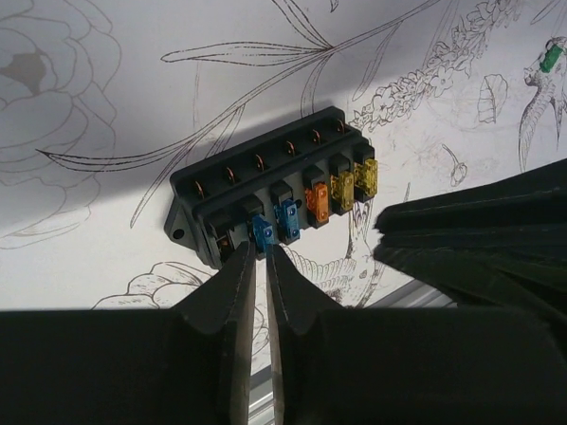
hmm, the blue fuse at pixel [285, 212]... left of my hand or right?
Right.
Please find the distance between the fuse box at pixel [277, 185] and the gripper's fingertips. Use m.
0.032 meters.
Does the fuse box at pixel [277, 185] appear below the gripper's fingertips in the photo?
No.
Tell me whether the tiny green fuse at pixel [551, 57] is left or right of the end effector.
Right.
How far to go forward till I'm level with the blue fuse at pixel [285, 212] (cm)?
1.8 centimeters.
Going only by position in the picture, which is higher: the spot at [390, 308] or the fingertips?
The fingertips.
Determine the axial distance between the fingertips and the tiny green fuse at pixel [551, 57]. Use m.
0.188 meters.
